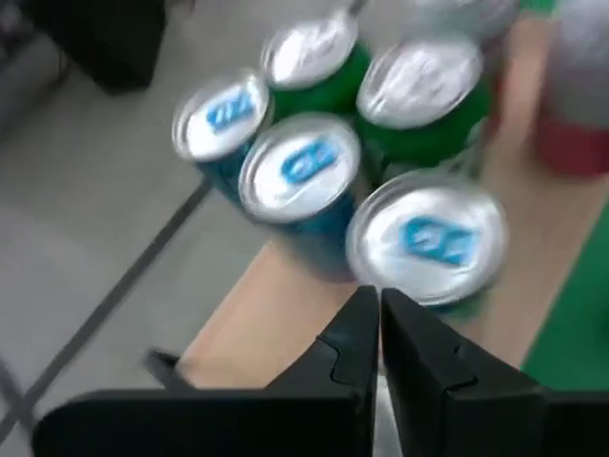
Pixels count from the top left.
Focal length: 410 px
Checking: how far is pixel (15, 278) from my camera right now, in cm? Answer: 186
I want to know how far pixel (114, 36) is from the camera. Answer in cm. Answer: 199
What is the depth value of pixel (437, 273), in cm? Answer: 13
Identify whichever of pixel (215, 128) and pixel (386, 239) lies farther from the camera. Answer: pixel (215, 128)
